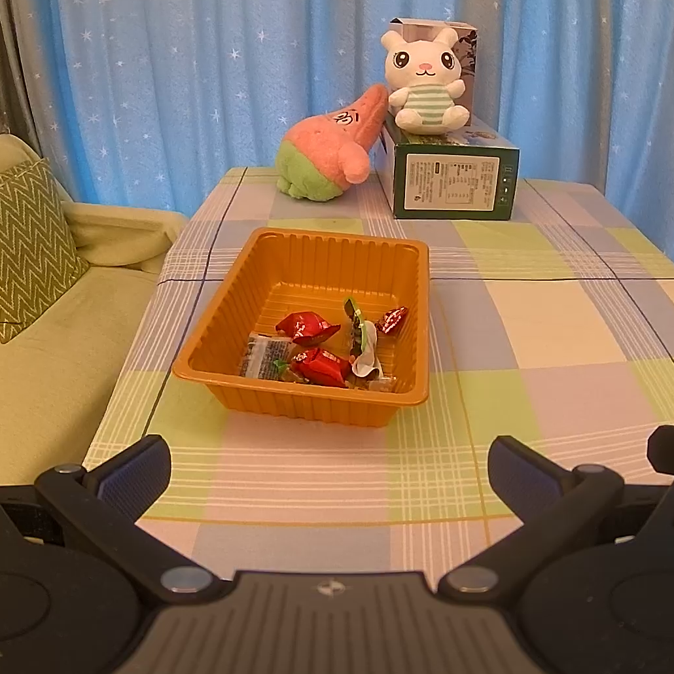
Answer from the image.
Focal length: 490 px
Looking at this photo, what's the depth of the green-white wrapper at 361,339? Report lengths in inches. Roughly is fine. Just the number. 19
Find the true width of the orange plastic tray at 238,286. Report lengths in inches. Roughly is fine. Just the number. 8
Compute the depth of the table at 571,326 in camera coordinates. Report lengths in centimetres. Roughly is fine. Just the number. 55
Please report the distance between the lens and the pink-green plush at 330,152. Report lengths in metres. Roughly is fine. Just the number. 0.76
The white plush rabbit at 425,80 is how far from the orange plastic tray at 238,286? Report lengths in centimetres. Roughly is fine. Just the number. 45
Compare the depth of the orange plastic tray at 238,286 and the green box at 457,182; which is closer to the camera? orange plastic tray
